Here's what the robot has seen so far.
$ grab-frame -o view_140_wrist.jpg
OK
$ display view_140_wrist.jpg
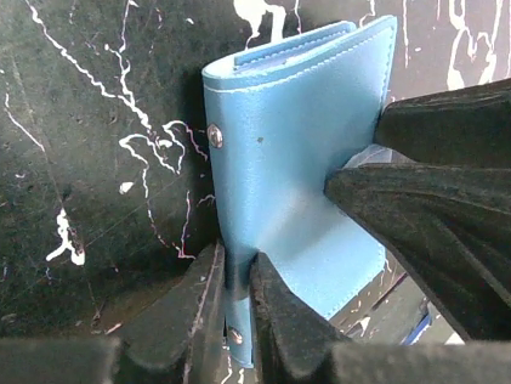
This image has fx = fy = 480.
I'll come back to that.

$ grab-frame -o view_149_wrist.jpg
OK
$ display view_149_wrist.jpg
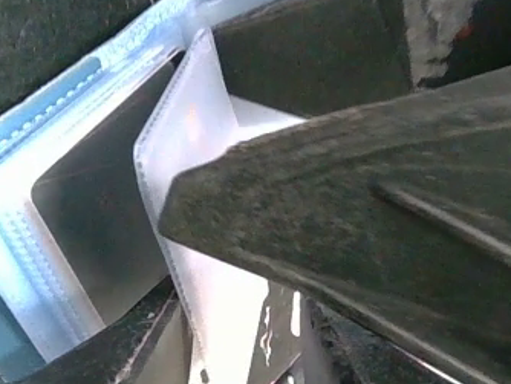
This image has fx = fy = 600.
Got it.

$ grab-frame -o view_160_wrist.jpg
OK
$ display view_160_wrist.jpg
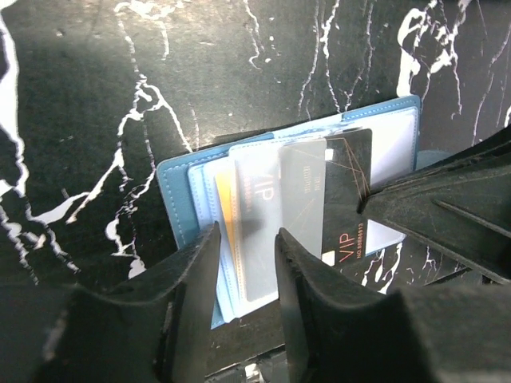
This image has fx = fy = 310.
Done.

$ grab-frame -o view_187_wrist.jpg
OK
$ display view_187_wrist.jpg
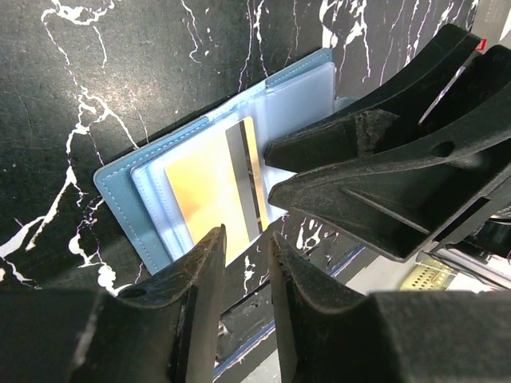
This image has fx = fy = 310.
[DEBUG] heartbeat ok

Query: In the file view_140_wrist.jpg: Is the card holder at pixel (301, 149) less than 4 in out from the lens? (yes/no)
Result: No
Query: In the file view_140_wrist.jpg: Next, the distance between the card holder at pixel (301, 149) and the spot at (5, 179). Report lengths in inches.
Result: In the real scene, the card holder at pixel (301, 149) and the spot at (5, 179) are separated by 3.0 in, point to point.
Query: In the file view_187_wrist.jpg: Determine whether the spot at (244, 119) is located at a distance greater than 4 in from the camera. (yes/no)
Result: Yes
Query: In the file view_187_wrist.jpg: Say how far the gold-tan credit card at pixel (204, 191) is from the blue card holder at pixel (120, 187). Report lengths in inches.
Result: The Euclidean distance from the gold-tan credit card at pixel (204, 191) to the blue card holder at pixel (120, 187) measures 1.6 in.
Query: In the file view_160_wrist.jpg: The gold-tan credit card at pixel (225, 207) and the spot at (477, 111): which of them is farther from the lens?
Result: As for the gold-tan credit card at pixel (225, 207) and the spot at (477, 111), the farther away is the spot at (477, 111).
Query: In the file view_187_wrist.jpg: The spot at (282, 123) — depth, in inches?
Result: In camera coordinates, the spot at (282, 123) has a depth of 7.2 in.
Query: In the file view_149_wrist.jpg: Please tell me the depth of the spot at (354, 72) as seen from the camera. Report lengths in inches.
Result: Along the camera's viewing axis, the spot at (354, 72) is 6.2 in out.
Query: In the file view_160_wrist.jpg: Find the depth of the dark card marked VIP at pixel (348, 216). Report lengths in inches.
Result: From where the picture was taken, the dark card marked VIP at pixel (348, 216) is about 7.2 in away.
